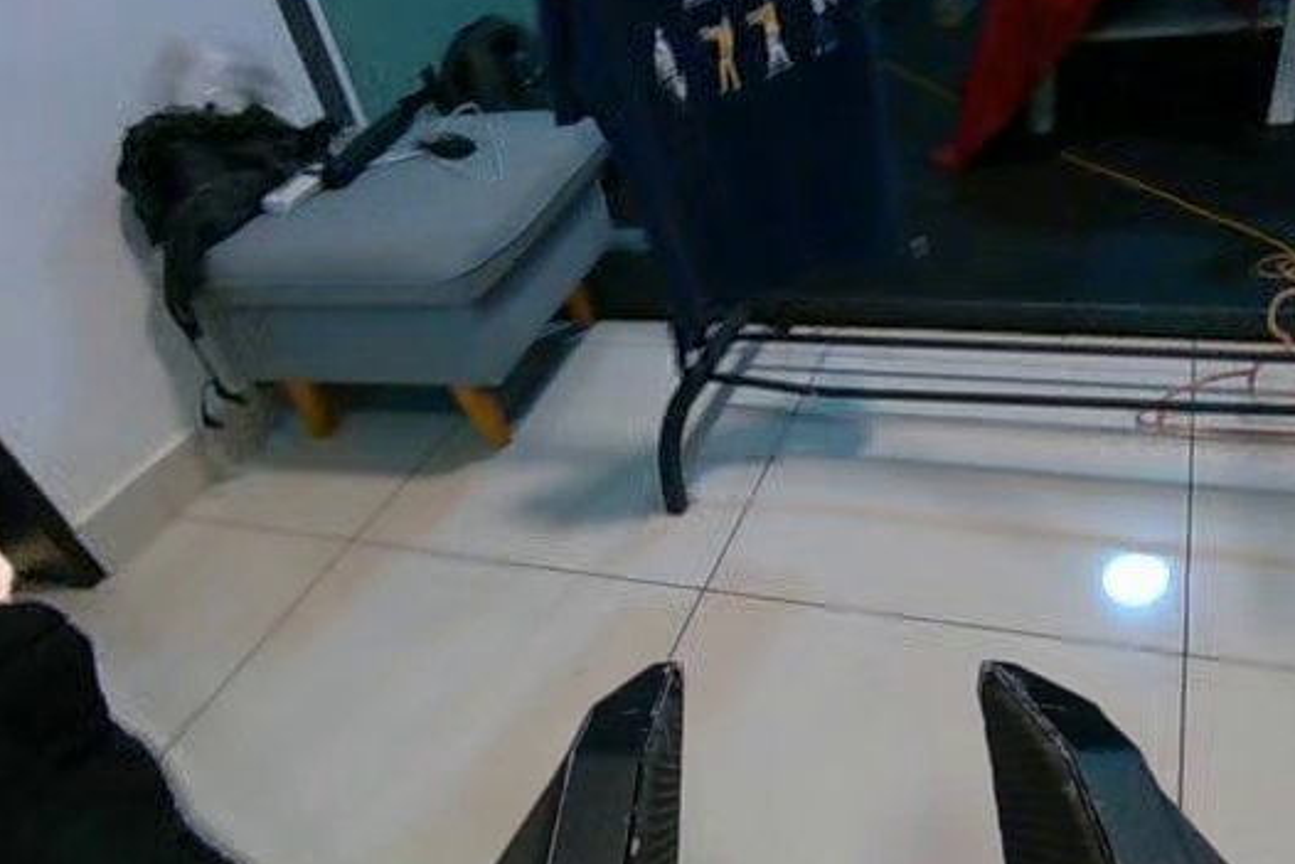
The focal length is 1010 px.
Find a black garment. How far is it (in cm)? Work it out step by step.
Location: (732, 92)
Edges: (618, 162), (883, 119)
Apparent size = √((883 - 618)² + (162 - 119)²) = 268 px
Actual size ≈ 28.9 cm
Depth = focal length × actual size / apparent size = 1010 × 28.9 / 268 = 108.9 cm
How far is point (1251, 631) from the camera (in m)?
1.02
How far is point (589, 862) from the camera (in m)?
0.08
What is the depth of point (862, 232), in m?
1.14
